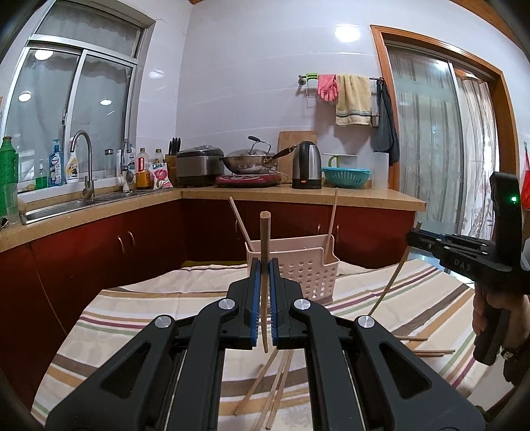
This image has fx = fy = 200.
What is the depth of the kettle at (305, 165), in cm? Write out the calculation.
Actual size ≈ 13.6 cm
Edges: (292, 165), (321, 165)
Size in the image = 321 − 292 = 29 px
Depth = focal length × actual size ÷ size in the image = 200 × 13.6 ÷ 29 = 93.8 cm
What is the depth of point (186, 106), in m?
1.50
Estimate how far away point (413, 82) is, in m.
1.05
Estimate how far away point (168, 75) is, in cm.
133.0
